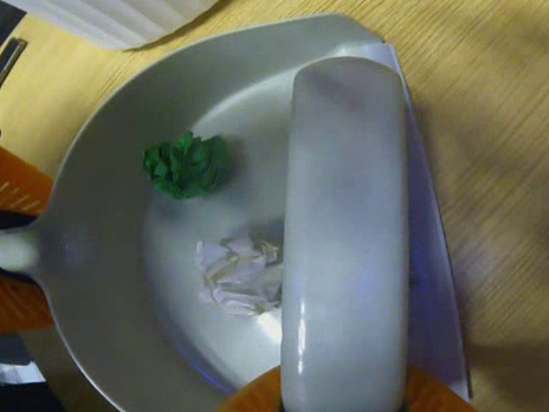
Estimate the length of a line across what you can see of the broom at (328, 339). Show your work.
Actual size ≈ 3.4 cm
Endpoints: (282, 338), (408, 341)
Size in the image = sqrt((408 - 282)^2 + (341 - 338)^2) = 126 px
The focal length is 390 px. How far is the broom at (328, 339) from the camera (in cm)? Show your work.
Distance from the camera = focal length * actual size / size in the image = 390 * 3.4 / 126 = 10.5 cm
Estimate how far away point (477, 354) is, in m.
0.16
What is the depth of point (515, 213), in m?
0.16
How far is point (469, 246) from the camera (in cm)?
17.0
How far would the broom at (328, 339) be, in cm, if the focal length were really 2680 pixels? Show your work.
Distance from the camera = focal length * actual size / size in the image = 2680 * 3.4 / 126 = 72.3 cm
